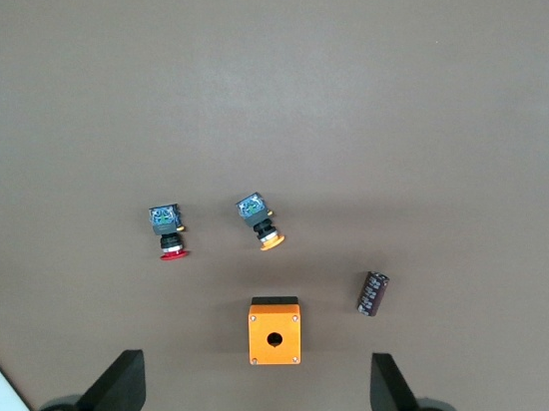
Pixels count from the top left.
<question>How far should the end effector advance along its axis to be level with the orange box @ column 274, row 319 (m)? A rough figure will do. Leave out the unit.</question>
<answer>0.37</answer>
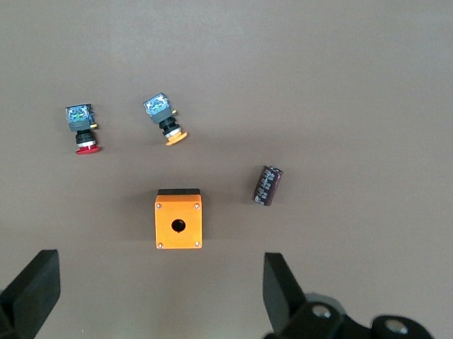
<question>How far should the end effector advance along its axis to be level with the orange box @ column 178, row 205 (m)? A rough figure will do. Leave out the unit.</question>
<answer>0.37</answer>
